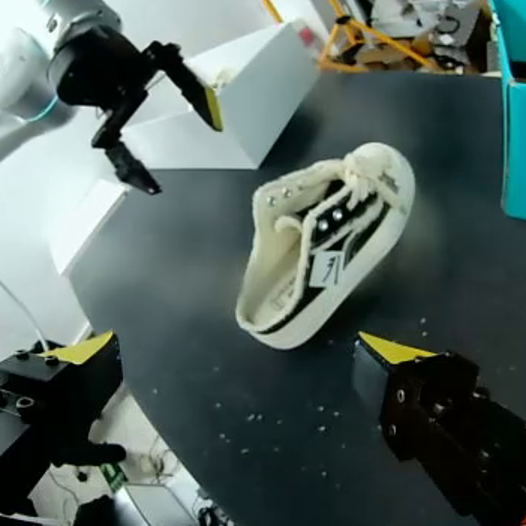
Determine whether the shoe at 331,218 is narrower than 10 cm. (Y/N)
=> N
